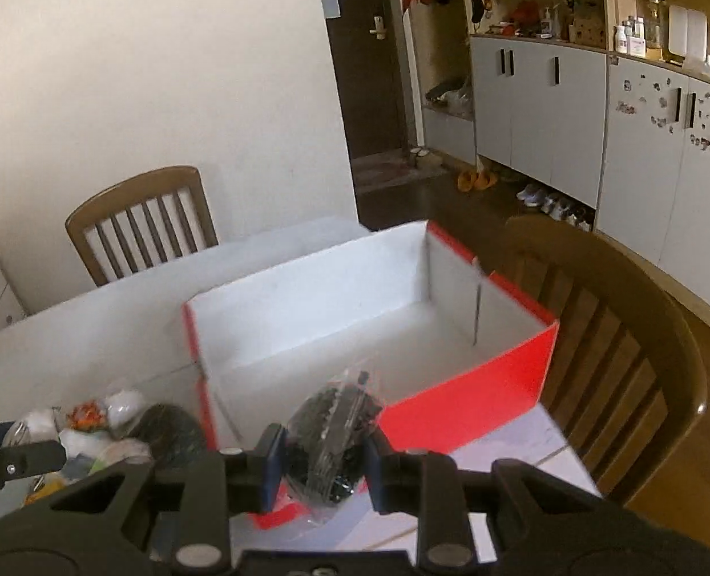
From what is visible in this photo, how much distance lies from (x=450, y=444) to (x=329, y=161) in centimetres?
127.9

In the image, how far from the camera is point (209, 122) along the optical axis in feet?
4.01

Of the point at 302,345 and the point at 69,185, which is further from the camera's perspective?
the point at 69,185

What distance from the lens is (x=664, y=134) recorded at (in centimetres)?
132.0

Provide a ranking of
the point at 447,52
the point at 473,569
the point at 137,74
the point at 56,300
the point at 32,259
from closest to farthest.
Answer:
1. the point at 473,569
2. the point at 137,74
3. the point at 32,259
4. the point at 56,300
5. the point at 447,52

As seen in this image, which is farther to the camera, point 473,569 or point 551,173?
point 551,173

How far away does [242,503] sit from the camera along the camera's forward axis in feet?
0.29

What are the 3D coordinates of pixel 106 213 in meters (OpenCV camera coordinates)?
(-0.754, -0.250, 1.133)

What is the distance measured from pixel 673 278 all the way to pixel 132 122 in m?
2.18

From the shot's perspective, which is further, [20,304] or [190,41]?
[20,304]

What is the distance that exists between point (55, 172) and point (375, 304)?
1178 mm

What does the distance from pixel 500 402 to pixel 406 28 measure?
9.941ft

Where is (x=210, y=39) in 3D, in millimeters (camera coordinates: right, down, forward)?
(-421, -776, 1087)

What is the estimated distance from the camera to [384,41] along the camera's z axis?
9.188 ft

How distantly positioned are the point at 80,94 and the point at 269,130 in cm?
63.2

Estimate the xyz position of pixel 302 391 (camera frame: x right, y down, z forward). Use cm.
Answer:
(-5.4, 10.6, 42.6)

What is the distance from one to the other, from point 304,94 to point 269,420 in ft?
3.92

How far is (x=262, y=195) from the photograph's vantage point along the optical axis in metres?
1.42

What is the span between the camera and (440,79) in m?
2.91

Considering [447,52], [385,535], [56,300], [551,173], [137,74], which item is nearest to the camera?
[385,535]

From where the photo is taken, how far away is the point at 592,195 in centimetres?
185.1

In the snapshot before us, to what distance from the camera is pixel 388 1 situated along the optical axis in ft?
8.53

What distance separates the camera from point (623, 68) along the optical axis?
4.515ft
